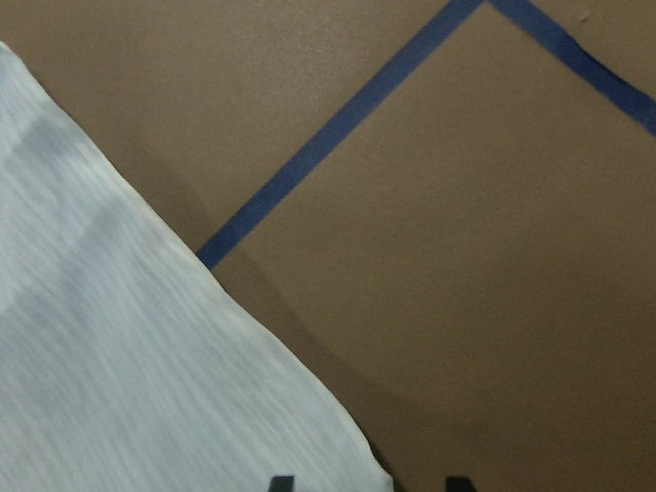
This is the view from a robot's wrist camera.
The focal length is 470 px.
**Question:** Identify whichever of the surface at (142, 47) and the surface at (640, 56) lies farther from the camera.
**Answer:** surface at (142, 47)

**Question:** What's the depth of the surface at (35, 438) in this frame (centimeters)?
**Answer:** 20

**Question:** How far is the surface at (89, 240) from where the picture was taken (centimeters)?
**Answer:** 19

